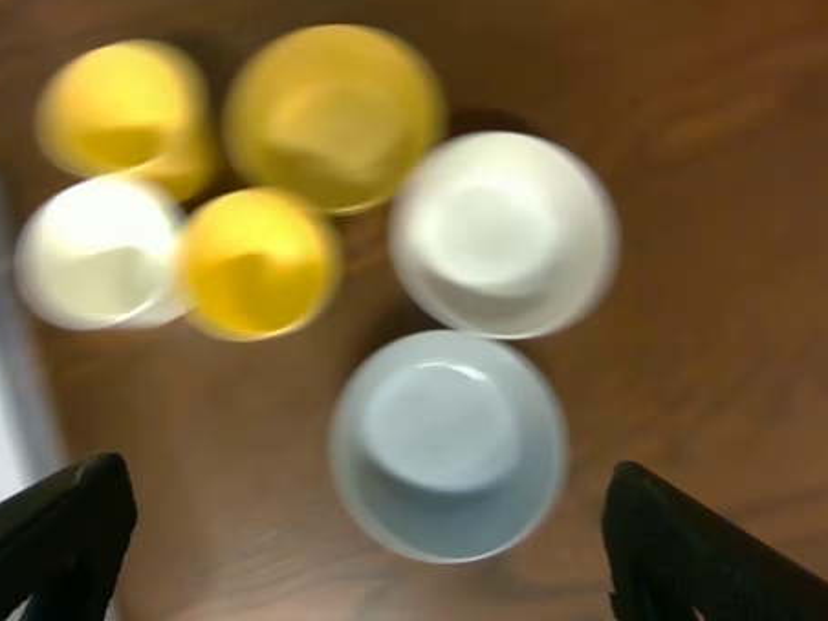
Would the grey bowl located at (447, 526) make it through a 2 inches-wide passage? Answer: No.
What's nearer the camera in this picture, the grey bowl located at (447, 526) or the yellow bowl located at (334, 105)? Answer: grey bowl
Please determine how far apart the white cup located at (98, 242) and the grey bowl located at (447, 526) are. [inches] Digits only. Answer: 10.0
